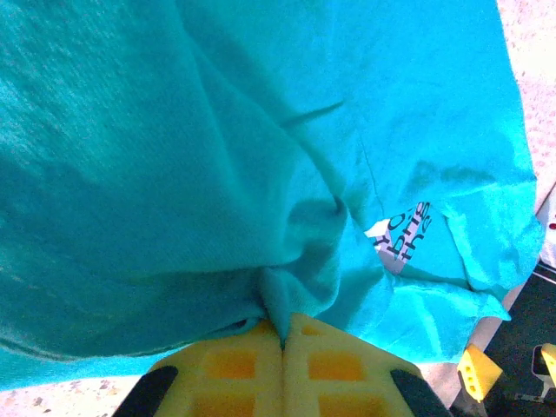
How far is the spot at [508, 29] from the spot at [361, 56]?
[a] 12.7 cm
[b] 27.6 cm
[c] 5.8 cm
[a]
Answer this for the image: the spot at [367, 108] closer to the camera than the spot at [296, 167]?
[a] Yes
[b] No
[b]
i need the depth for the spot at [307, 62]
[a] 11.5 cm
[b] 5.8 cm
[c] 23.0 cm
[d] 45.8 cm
[a]
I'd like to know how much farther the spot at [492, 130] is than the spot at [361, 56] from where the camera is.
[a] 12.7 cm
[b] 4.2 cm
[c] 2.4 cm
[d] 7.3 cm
[d]
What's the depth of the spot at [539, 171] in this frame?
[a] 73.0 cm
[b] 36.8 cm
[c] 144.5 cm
[b]
